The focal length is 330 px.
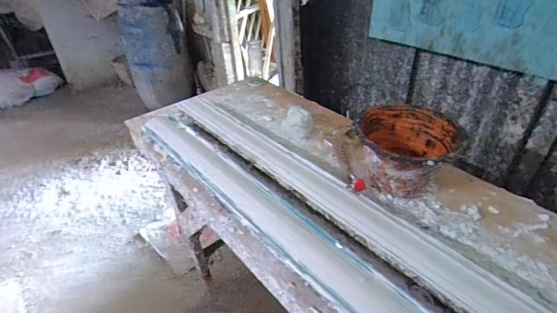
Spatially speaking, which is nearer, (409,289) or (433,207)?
(409,289)

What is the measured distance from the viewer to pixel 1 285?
1586mm

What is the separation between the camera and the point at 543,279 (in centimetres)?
63.9

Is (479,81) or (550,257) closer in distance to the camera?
(550,257)

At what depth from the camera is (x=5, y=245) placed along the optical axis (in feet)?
5.930

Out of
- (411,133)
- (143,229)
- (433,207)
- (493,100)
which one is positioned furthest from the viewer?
(143,229)

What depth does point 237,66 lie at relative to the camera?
7.895ft

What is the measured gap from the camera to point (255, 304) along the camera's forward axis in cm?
141.0

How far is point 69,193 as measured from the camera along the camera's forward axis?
2130 millimetres

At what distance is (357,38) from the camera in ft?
5.089

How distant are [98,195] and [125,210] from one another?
0.255 m

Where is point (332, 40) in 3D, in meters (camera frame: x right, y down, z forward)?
(0.279, -0.604, 1.696)

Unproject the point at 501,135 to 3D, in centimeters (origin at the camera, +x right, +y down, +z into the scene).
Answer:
(82.0, -7.6, 119.4)

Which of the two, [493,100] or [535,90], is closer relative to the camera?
[535,90]

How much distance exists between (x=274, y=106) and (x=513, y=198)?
79.8cm

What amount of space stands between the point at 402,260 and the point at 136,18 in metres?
2.565

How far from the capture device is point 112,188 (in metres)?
2.152

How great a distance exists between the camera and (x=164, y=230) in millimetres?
1854

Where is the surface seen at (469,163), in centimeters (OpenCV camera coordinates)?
(82.0, 2.8, 139.9)

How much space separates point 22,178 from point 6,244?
64.2cm

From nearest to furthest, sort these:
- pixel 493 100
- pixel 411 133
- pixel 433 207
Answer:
pixel 433 207 → pixel 411 133 → pixel 493 100

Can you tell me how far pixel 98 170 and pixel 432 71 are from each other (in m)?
2.195

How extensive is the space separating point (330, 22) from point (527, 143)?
3.350ft
